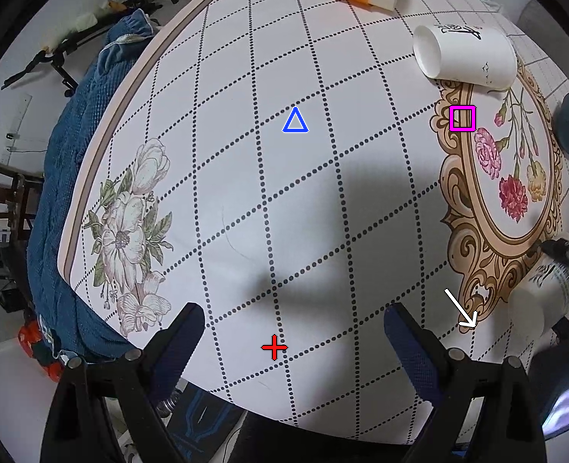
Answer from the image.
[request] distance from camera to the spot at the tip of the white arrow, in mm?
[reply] 148 mm
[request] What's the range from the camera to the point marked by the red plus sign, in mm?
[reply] 171 mm
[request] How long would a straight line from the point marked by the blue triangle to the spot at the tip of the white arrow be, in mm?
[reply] 237 mm
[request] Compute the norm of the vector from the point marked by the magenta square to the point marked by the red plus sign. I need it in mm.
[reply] 262 mm
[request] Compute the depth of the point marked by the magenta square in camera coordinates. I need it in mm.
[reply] 152 mm
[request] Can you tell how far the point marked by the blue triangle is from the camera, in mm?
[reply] 172 mm
